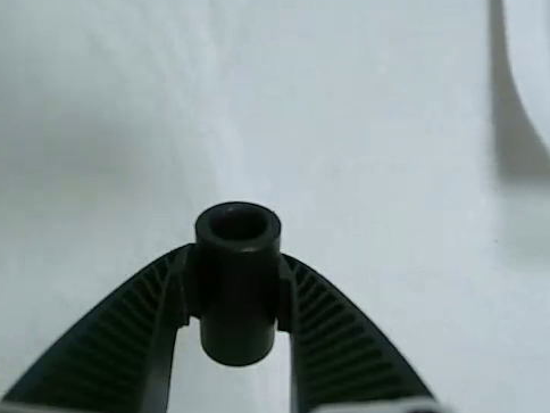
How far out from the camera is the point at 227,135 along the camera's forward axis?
0.184m

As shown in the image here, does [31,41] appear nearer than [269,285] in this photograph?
No

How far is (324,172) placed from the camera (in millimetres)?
190

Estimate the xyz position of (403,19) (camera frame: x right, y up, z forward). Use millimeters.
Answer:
(45, 65, 179)

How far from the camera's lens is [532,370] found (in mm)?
216

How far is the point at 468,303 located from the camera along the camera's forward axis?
0.207 m

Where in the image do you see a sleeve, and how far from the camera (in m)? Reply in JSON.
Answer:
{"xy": [238, 331], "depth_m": 0.128}

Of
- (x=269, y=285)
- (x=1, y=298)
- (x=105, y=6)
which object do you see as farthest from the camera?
(x=1, y=298)

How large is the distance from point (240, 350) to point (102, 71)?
10.8cm

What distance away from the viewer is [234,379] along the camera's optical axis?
20.7cm

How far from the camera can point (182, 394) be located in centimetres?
20.7

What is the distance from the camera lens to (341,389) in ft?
0.284

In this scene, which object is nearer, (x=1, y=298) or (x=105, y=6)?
(x=105, y=6)

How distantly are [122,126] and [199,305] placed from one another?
0.082 metres

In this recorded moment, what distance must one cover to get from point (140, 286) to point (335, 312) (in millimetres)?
44

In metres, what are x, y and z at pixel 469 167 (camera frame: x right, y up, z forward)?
(0.072, 0.014, 0.194)

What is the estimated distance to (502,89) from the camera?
0.188 m
